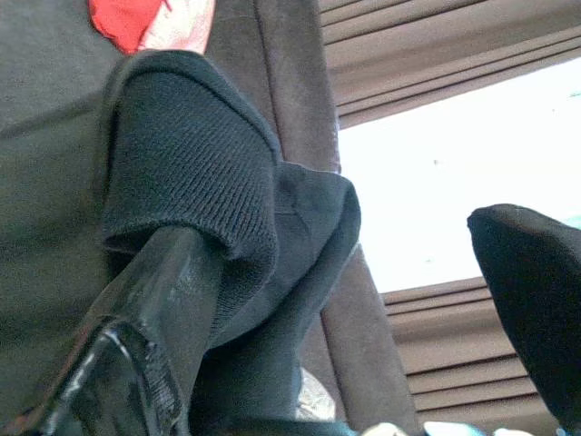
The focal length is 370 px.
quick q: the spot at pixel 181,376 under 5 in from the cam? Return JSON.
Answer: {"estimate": true}
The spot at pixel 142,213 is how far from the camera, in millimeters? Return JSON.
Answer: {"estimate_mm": 85}
